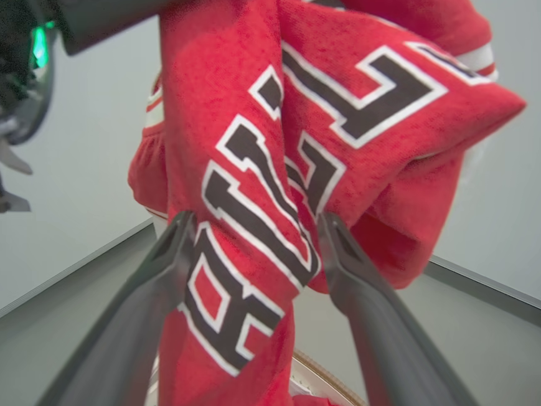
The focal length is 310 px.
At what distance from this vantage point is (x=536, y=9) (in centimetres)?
42.7

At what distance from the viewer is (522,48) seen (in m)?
0.456

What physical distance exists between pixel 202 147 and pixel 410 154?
0.221ft

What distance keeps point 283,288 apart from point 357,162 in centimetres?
5.0

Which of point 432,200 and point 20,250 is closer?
point 432,200

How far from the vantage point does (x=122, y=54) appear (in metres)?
0.533

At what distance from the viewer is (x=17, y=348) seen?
532mm

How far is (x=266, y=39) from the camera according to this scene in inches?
3.81

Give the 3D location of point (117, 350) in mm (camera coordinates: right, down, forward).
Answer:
(-31, 30, 59)

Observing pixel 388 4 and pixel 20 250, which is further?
pixel 20 250

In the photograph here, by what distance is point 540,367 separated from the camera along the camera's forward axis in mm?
591

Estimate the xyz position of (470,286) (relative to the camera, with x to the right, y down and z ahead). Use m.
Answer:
(0.423, 0.176, 0.679)

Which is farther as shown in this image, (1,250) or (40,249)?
(40,249)

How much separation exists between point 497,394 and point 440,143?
25.89 inches

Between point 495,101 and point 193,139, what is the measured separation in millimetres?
92

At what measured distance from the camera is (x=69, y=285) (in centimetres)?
64.9

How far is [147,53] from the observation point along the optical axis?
0.573 metres

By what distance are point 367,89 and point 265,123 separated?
0.036m

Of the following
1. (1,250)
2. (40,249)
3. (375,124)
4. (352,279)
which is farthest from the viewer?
(40,249)

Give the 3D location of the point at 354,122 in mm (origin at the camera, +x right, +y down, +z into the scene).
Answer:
(28, -27, 105)

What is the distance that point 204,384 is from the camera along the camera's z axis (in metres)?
0.110

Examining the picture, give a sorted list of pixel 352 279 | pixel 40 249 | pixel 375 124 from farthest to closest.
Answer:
pixel 40 249
pixel 375 124
pixel 352 279

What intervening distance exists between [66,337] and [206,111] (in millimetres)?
657
